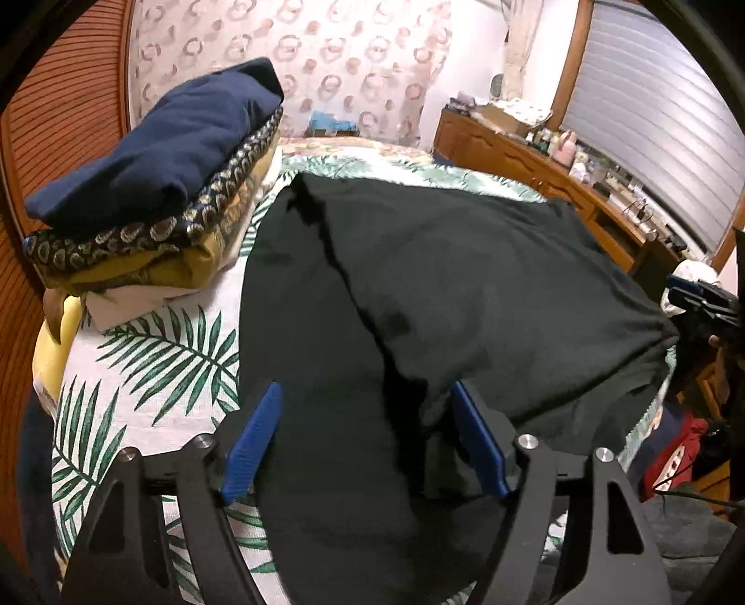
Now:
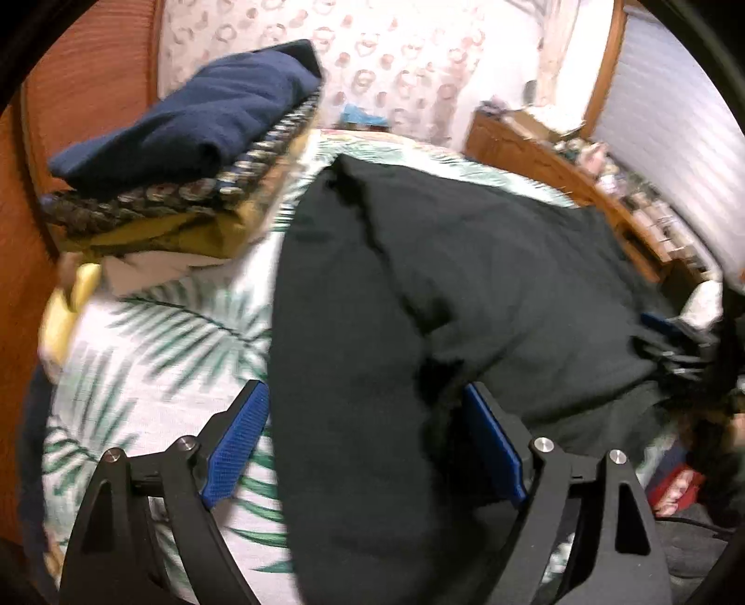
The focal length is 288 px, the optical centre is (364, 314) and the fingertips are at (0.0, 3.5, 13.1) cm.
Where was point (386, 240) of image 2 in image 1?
[344, 258]
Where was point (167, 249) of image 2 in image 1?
[141, 283]
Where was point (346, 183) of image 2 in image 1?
[307, 202]
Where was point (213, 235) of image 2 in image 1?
[182, 267]
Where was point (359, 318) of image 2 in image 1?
[319, 338]
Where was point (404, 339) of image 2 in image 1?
[366, 353]
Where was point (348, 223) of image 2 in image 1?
[310, 242]
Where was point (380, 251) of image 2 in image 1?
[340, 269]
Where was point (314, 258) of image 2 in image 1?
[276, 281]
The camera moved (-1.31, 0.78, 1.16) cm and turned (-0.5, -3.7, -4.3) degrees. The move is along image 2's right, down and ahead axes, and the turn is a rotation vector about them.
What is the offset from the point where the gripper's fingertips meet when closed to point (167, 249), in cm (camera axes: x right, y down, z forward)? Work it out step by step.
Same point in image 1: (141, 283)
Lens distortion: significant, but it mostly cancels in the depth
Corrected for the turn = (141, 283) rotated by (0.5, 3.7, 4.3) degrees = (172, 267)
Shift in y = 267 - 249 = 18 px
Pixels from centre = 267 - 314 = -47 px
Depth = (focal length * move down - pixels from centre * move ahead) / shift = (288 * 0.78 - (-47) * 1.16) / 18 = (224.64 - (-54.52)) / 18 = 279.16 / 18 = 15.5 cm
Right of the camera ~ -13.1 cm
Down from the camera ~ -4.3 cm
From the fingertips = (right, down, depth) - fingertips = (-13.1, -4.3, 15.5) - (0.0, 3.5, 13.1) = (-13.1, -7.8, 2.4) cm
Would closing now pinch that exact spot? no
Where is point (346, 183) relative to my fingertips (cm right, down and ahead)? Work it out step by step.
Same point in image 1: (307, 202)
Lens distortion: too large to triangulate
Depth by eye ~ 22.1 cm
Right of the camera ~ -1.5 cm
Down from the camera ~ -10.8 cm
From the fingertips = (right, down, depth) - fingertips = (-1.5, -10.8, 22.1) - (0.0, 3.5, 13.1) = (-1.5, -14.3, 9.0) cm
Would closing now pinch that exact spot? no
